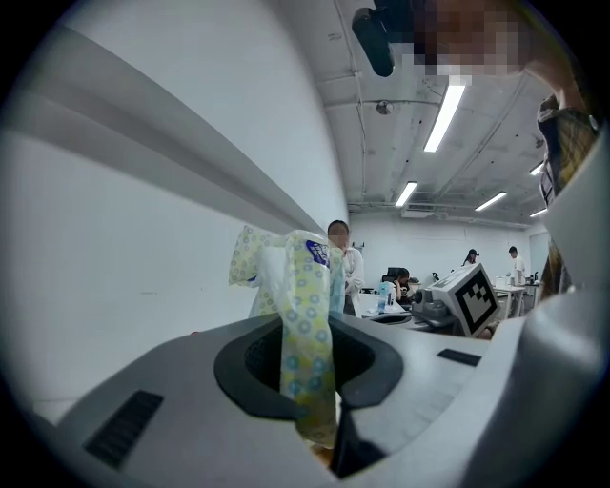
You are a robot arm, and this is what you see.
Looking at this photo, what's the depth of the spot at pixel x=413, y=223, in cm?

Approximately 371.9 cm.

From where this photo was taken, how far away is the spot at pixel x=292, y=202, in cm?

Approximately 71.7 cm.

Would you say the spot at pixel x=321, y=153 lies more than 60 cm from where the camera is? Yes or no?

Yes.

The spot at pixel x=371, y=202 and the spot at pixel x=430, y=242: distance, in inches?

Approximately 86.5 in.

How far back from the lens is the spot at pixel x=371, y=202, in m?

Approximately 3.580 m.

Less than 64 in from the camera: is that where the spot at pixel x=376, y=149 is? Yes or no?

No.

